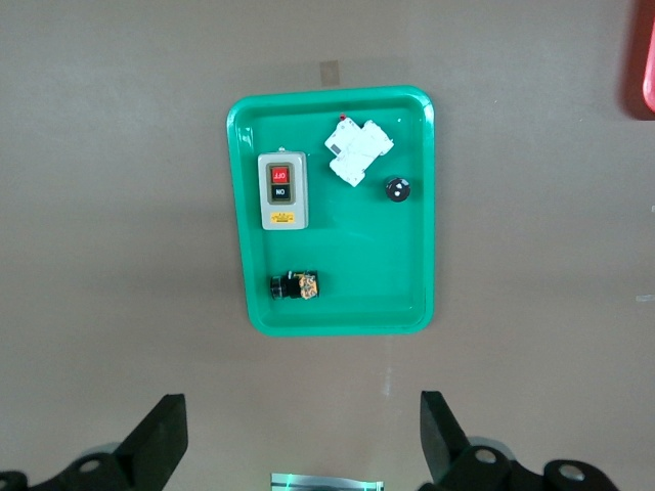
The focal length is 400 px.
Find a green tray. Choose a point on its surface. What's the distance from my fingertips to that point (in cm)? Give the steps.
Where the fingertips would meet: at (305, 399), depth ≈ 16.4 cm
Green tray: at (366, 242), depth ≈ 56.2 cm
Forward = object depth - fingertip depth = 56.2 - 16.4 = 39.8 cm
Right of the fingertips ≈ 6.1 cm
Down from the fingertips ≈ -7.2 cm
Total distance = sqrt(forward^2 + right^2 + down^2) = sqrt(39.8^2 + 6.1^2 + (-7.2)^2) = 40.9 cm
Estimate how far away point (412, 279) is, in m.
0.568
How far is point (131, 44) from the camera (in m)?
0.516
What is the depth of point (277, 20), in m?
0.496
